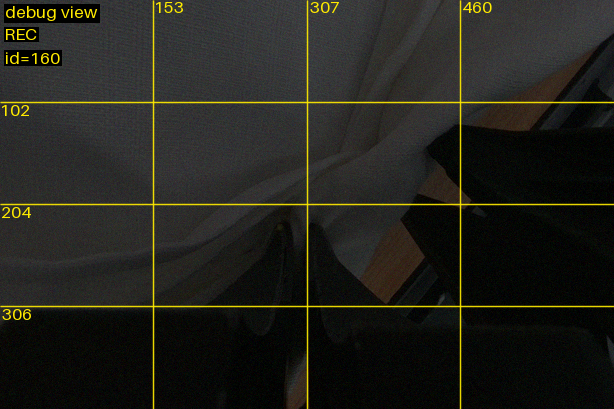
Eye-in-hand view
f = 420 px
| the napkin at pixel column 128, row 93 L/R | left |
